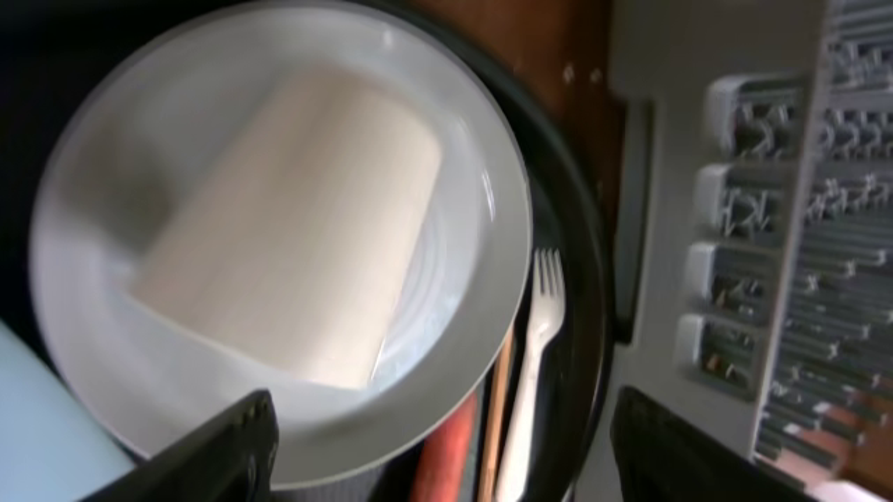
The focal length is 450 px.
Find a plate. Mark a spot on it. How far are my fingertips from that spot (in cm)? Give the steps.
Where the fingertips would meet: at (443, 412), depth ≈ 9.5 cm
Plate: at (159, 119), depth ≈ 14.7 cm
Forward = object depth − fingertip depth = 14.7 − 9.5 = 5.2 cm
Right of the fingertips ≈ -9.4 cm
Down from the fingertips ≈ -7.7 cm
Straight-line distance = √(forward² + right² + down²) = √(5.2² + (-9.4)² + (-7.7)²) = 13.2 cm
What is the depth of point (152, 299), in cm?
10.8
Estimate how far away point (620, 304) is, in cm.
28.2
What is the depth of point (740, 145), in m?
0.217
